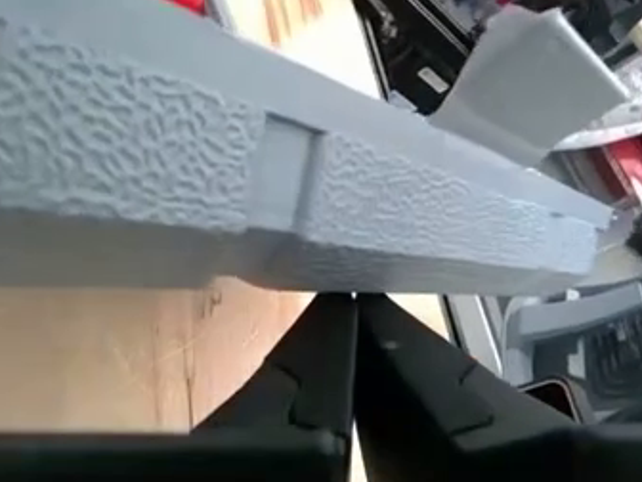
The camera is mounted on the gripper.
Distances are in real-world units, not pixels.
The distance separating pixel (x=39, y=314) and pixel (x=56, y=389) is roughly 0.9 inches.
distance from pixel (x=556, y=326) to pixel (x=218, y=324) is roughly 47.3 inches
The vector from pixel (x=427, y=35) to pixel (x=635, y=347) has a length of 31.6 inches.
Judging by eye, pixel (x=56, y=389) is 6.9 inches from the camera.
